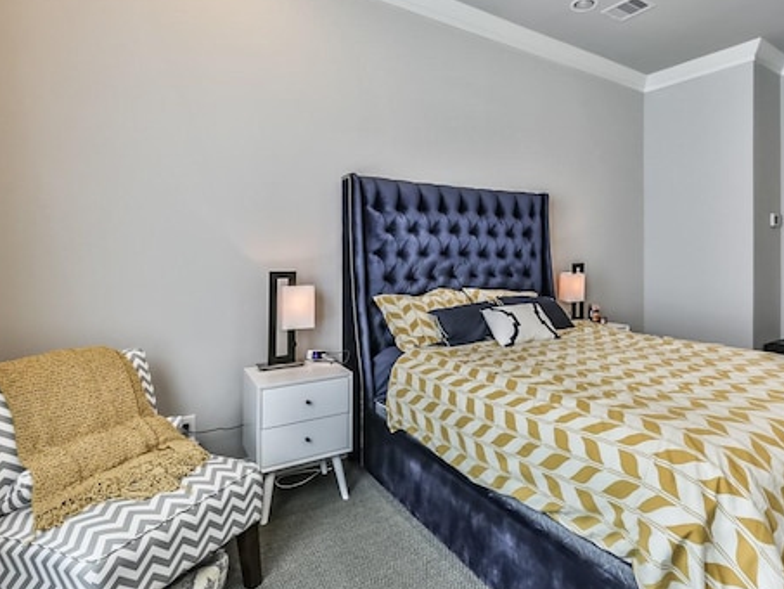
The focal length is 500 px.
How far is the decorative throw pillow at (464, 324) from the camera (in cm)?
286.1
